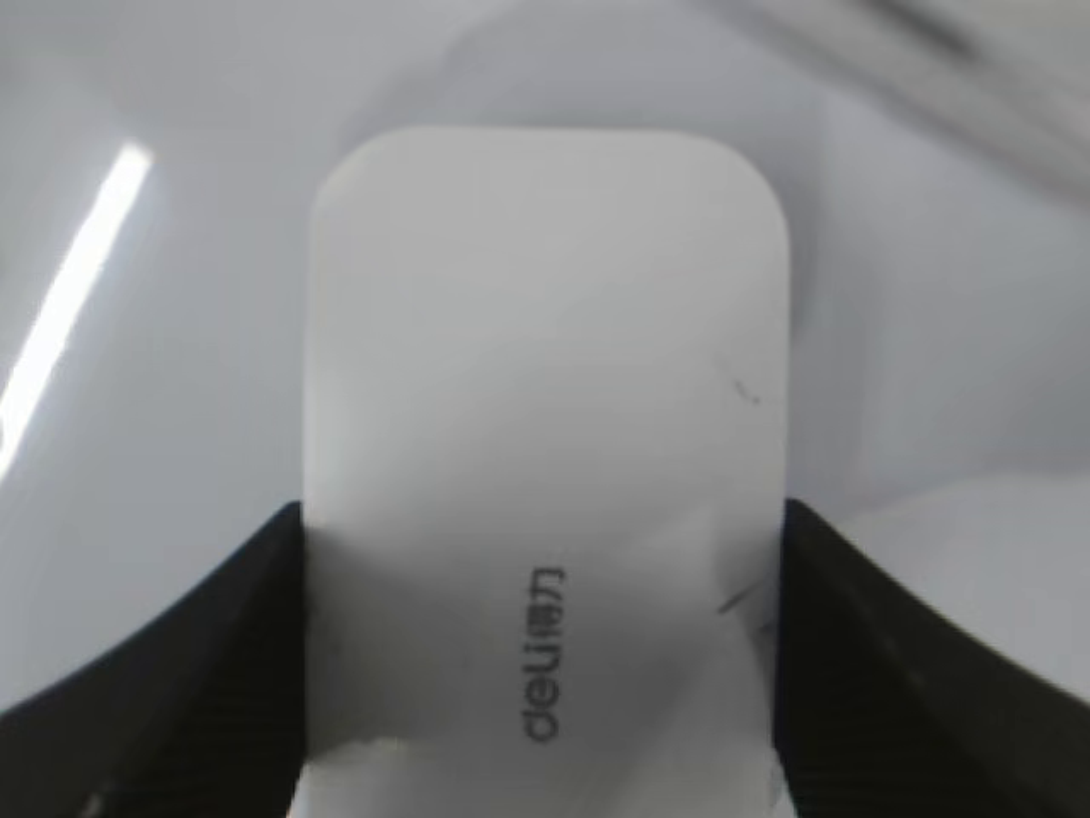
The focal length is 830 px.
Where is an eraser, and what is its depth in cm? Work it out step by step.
Location: (545, 445)
Opposite edges: (303, 470), (784, 481)
Size in the image = sqrt((784 - 303)^2 + (481 - 470)^2) = 481 px
Real size: about 6.0 cm
Depth = focal length * real size / size in the image = 830 * 6.0 / 481 = 10.4 cm
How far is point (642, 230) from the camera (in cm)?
10.3
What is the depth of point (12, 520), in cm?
13.6
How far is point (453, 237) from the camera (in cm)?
10.3
